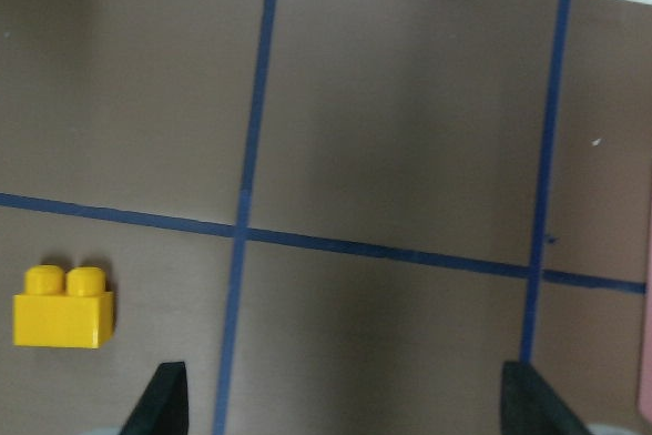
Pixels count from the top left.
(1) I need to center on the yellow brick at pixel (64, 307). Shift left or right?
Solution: left
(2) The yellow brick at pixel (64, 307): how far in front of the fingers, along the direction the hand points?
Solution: 21 cm
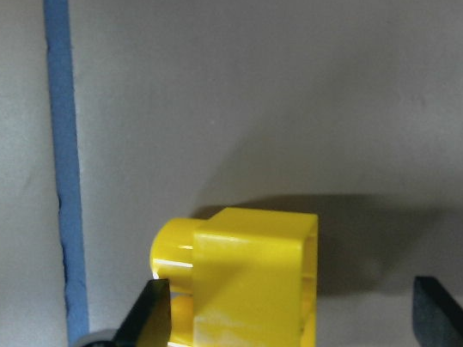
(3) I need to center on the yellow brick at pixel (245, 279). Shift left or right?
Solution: left
